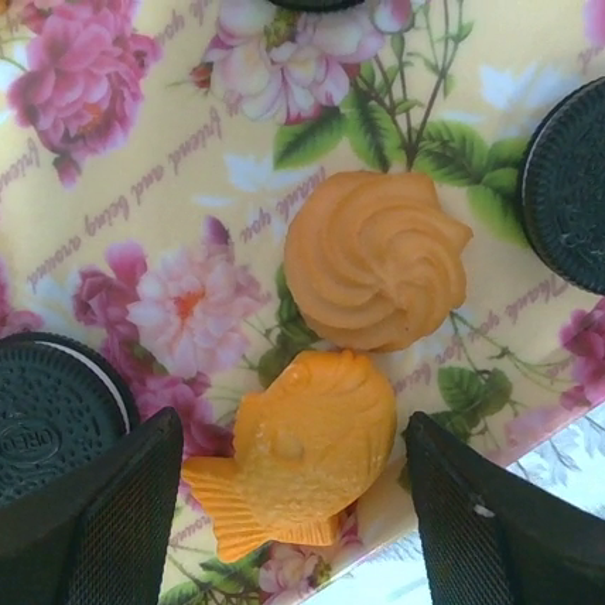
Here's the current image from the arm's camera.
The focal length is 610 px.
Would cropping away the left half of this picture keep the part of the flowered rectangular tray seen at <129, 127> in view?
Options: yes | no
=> no
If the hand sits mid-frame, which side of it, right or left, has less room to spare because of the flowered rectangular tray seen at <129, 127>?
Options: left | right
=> left
